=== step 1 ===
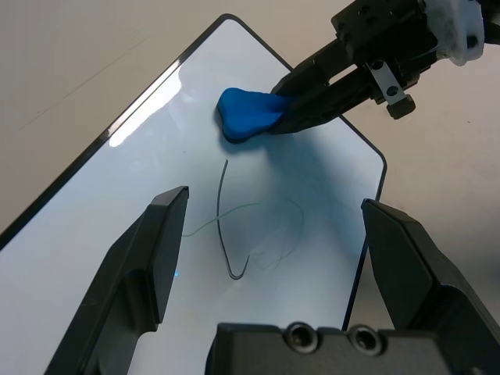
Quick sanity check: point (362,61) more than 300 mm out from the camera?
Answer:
No
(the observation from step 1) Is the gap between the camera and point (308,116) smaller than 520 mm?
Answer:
Yes
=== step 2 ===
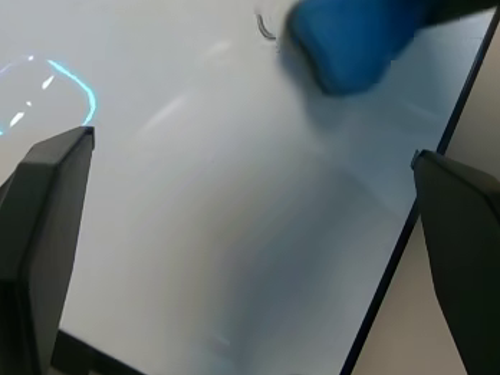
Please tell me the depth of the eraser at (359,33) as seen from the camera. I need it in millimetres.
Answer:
Approx. 201 mm
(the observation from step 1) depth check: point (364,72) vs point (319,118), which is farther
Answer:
Point (319,118)
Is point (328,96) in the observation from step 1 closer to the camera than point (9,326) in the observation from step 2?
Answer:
No
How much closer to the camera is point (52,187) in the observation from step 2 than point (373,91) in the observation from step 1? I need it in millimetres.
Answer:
110 mm
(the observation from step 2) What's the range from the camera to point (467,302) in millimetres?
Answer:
Approx. 104 mm
